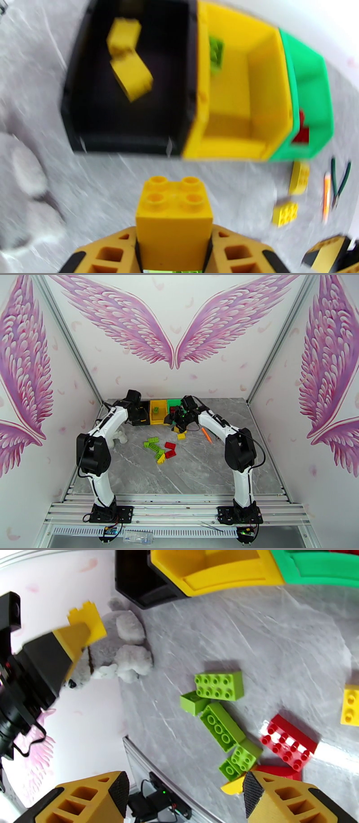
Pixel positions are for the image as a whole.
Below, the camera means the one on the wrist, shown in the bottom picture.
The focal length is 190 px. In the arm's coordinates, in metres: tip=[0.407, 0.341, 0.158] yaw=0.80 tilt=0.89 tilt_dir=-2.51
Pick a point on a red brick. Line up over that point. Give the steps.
Red brick: at (288, 738)
Going straight down, the gripper lands at: (292, 703)
Gap right in the image ≈ 0.011 m (measured in the arm's xy plane; from this camera angle, the point appears left of the landing spot)
Gap up in the image ≈ -0.030 m
Image right, in the arm's axes = (cos(yaw), sin(yaw)) = (cos(0.80), sin(0.80)) = (0.697, 0.717)
Image up, in the arm's axes = (-sin(yaw), cos(yaw)) = (-0.717, 0.697)
Move = gap right * image right + gap up * image up = 0.011 * (0.697, 0.717) + (-0.030) * (-0.717, 0.697) = (0.029, -0.013) m
Goal = tip + move = (0.407, 0.341) + (0.029, -0.013) = (0.436, 0.328) m
Distance to move = sqrt(0.029^2 + (-0.013)^2) = 0.032 m
Lined up to begin with (within 0.02 m)? 0.032 >= 0.02, so no
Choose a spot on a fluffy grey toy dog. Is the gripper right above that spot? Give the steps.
Fluffy grey toy dog: at (121, 654)
Going straight down, the gripper lands at: (292, 703)
Gap right in the image ≈ -0.283 m
Gap up in the image ≈ 0.019 m
Image right, in the arm's axes = (cos(yaw), sin(yaw)) = (cos(0.80), sin(0.80)) = (0.697, 0.717)
Image up, in the arm's axes = (-sin(yaw), cos(yaw)) = (-0.717, 0.697)
Move = gap right * image right + gap up * image up = -0.283 * (0.697, 0.717) + 0.019 * (-0.717, 0.697) = (-0.211, -0.190) m
Goal = tip + move = (0.407, 0.341) + (-0.211, -0.190) = (0.196, 0.151) m
Distance to move = sqrt((-0.211)^2 + (-0.190)^2) = 0.284 m
Lined up (within 0.02 m)? 0.284 >= 0.02, so no
